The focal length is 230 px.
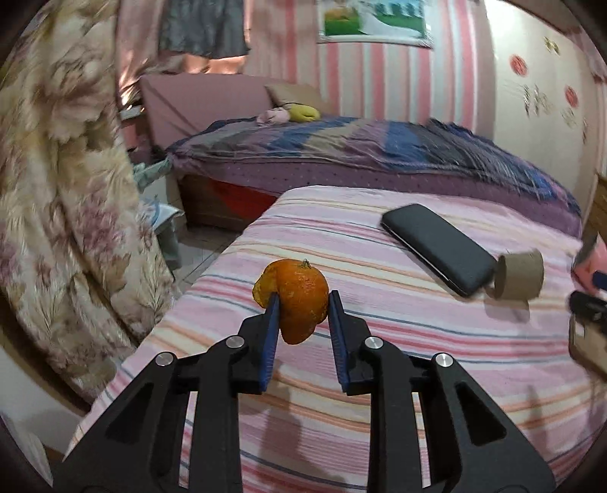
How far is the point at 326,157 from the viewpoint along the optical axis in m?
0.801

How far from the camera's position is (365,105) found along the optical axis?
2281 mm

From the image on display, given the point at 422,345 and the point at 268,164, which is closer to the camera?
the point at 422,345

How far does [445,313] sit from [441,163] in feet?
2.299

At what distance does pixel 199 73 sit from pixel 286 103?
0.962m

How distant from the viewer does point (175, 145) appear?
3.615 feet

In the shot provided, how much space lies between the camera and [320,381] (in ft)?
0.446

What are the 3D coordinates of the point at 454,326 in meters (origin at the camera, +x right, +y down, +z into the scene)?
(0.129, 0.073, 0.161)

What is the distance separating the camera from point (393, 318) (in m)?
0.176

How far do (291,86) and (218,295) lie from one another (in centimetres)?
265.9

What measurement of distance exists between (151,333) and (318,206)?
272mm

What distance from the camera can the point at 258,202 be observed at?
1.020 m

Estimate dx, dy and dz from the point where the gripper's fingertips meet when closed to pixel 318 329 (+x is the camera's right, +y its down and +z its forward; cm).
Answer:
(1.2, 3.4, 4.2)

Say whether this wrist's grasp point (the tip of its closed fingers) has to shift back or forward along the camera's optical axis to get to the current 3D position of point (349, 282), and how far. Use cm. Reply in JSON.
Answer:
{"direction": "forward", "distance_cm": 8.2}

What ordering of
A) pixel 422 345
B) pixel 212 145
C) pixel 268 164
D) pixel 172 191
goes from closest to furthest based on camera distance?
1. pixel 422 345
2. pixel 268 164
3. pixel 212 145
4. pixel 172 191

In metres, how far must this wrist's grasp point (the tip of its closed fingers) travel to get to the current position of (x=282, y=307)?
0.024

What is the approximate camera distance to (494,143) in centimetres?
139.7

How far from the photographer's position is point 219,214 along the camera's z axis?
3.901 ft

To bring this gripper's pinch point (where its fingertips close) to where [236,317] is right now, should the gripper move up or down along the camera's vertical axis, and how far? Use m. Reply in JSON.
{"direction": "down", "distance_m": 0.027}

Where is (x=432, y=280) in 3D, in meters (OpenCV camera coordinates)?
(0.130, 0.039, 0.209)

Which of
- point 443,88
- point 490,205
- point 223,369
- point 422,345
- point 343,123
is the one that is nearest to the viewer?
point 223,369

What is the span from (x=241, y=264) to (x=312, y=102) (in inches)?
97.88

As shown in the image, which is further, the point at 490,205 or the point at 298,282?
the point at 490,205

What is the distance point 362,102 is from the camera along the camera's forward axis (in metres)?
2.277

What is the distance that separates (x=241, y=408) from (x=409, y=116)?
280.7cm

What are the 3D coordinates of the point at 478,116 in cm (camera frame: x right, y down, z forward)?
(192.6, -136.9, 176.2)

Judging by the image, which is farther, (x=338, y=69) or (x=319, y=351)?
(x=338, y=69)
